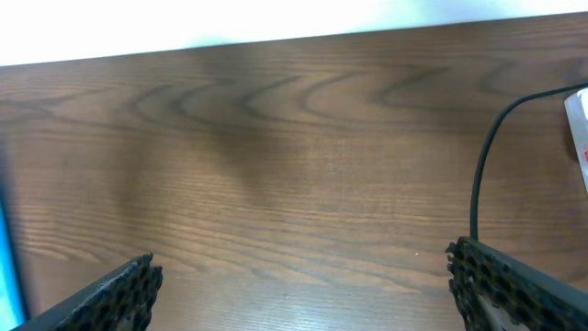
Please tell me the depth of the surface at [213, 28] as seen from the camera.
Approx. 45.3 centimetres.
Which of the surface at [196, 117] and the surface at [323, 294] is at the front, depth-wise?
The surface at [323, 294].
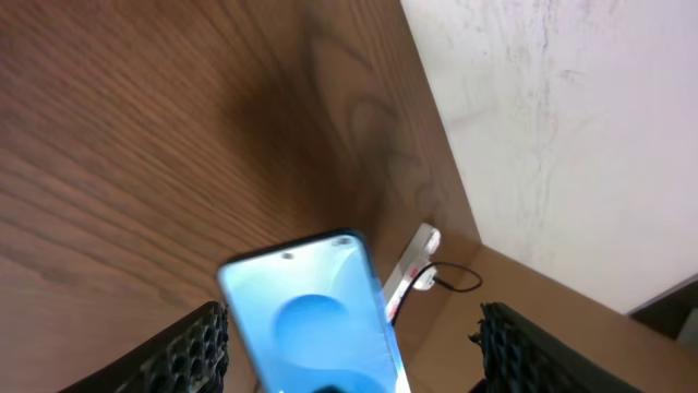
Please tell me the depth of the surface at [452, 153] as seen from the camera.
Approx. 60.6 centimetres.
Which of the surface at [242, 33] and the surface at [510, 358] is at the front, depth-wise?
The surface at [510, 358].
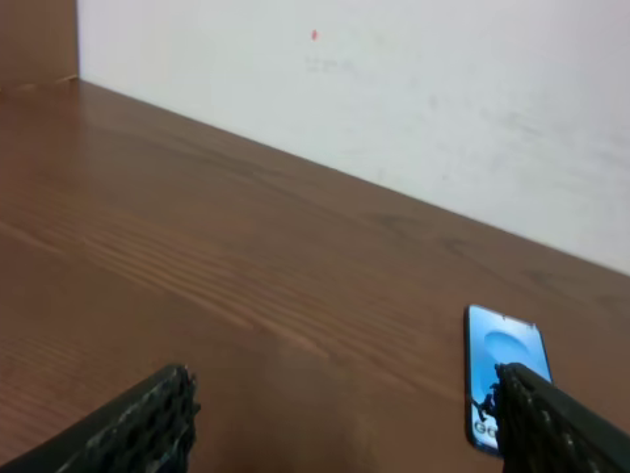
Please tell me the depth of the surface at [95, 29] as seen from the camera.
Approx. 63.2 centimetres.
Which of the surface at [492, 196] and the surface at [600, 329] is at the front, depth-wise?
The surface at [600, 329].
